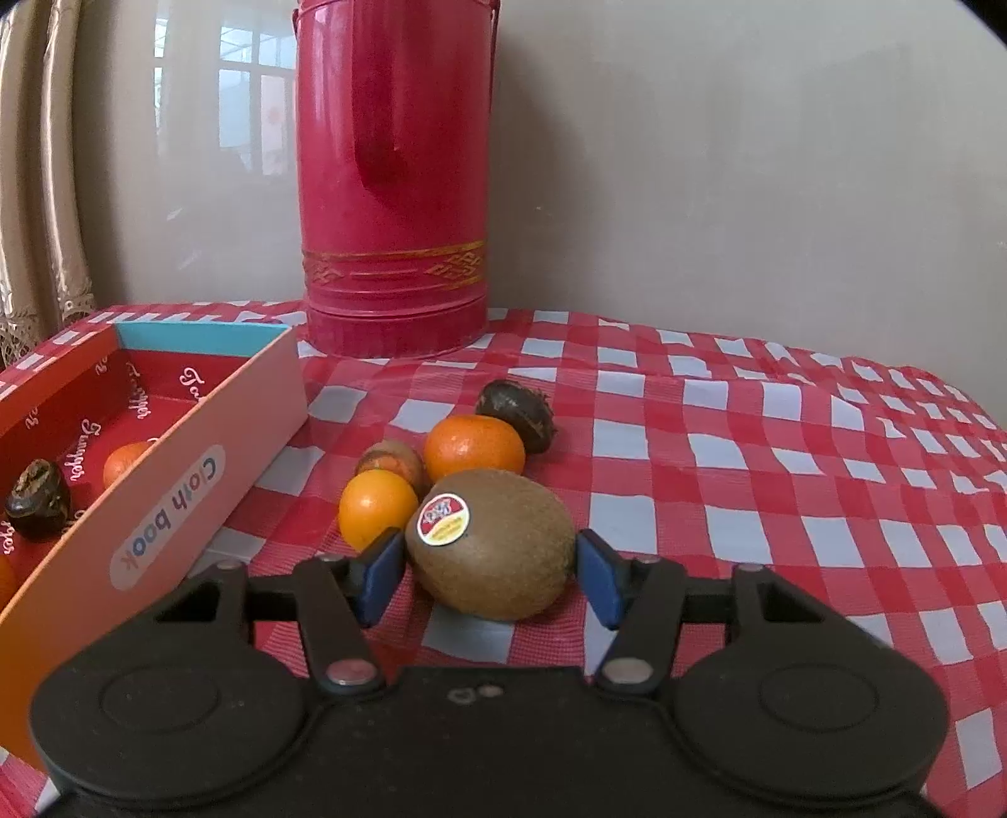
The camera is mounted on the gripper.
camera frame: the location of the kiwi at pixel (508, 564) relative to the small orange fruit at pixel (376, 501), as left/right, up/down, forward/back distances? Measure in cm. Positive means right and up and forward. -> +4.6, -0.9, -4.5
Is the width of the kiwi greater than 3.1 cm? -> yes
